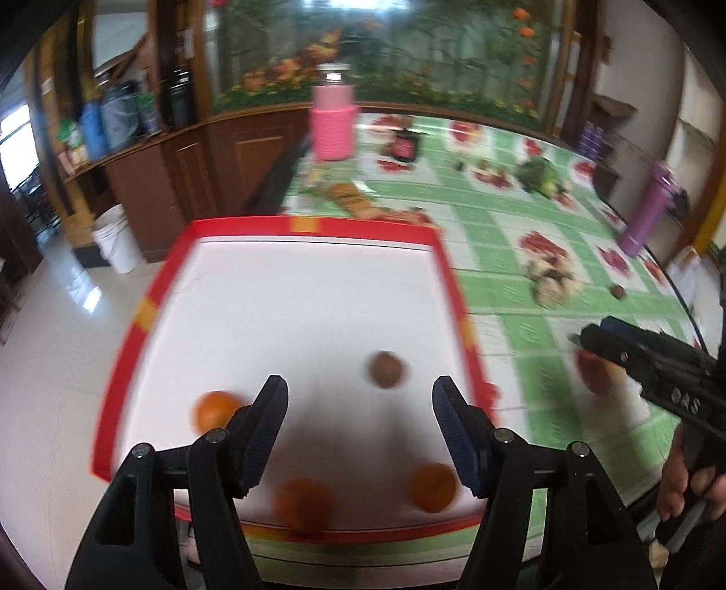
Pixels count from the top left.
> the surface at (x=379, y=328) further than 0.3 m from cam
No.
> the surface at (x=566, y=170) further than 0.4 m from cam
Yes.
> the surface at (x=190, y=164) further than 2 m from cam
No.
